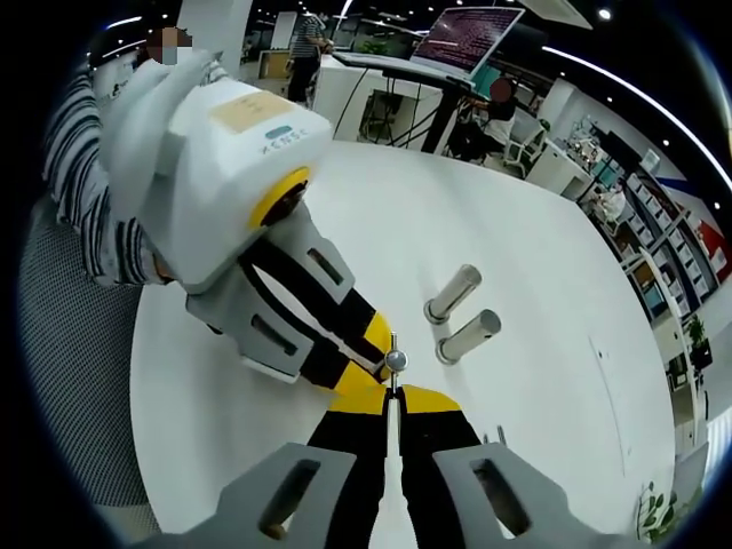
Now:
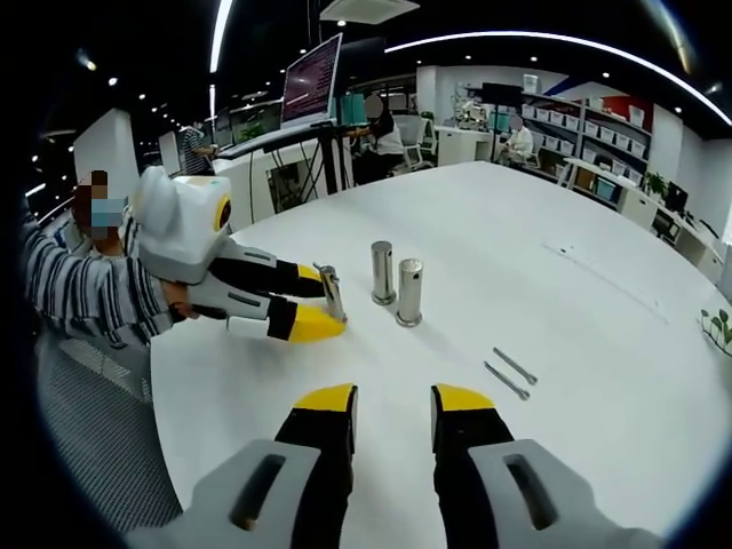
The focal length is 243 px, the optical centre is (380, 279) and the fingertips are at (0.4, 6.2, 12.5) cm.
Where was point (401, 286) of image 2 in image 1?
[466, 331]
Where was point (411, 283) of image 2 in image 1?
[478, 337]
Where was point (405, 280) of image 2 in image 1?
[474, 332]
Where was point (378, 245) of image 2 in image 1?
[469, 272]
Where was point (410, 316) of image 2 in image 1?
[451, 355]
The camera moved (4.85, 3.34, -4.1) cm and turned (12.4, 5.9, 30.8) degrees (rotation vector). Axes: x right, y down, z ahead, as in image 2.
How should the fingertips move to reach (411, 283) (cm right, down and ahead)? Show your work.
Same point in image 1: (478, 337)
Lens distortion: too large to triangulate
Estimated depth ~ 19.9 cm
Right of the camera = (x - centre x) * depth / focal length = (411 - 380) * 19.9 / 243 = 2.5 cm
Down from the camera = (y - centre y) * depth / focal length = (283 - 279) * 19.9 / 243 = 0.3 cm
Offset = (right, down, depth) - fingertips = (2.5, 0.3, 19.9) - (0.4, 6.2, 12.5) = (2.1, -5.9, 7.4) cm
If I closed now, would that point be between the fingertips? no
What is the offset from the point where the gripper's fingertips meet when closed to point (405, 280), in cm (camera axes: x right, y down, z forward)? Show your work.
Same point in image 1: (474, 332)
Lens distortion: too large to triangulate
Estimated depth ~ 19.9 cm
Right of the camera = (x - centre x) * depth / focal length = (405 - 380) * 19.9 / 243 = 2.0 cm
Down from the camera = (y - centre y) * depth / focal length = (280 - 279) * 19.9 / 243 = 0.1 cm
Offset = (right, down, depth) - fingertips = (2.0, 0.1, 19.9) - (0.4, 6.2, 12.5) = (1.6, -6.1, 7.4) cm
If I closed now, would that point be between the fingertips? no
